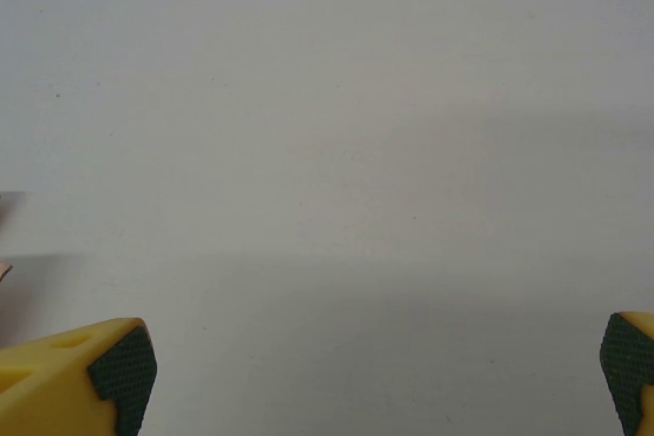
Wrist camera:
required lateral move for the sheet located at column 1, row 274 ... left
the sheet located at column 1, row 274 depth (m) ... 0.17
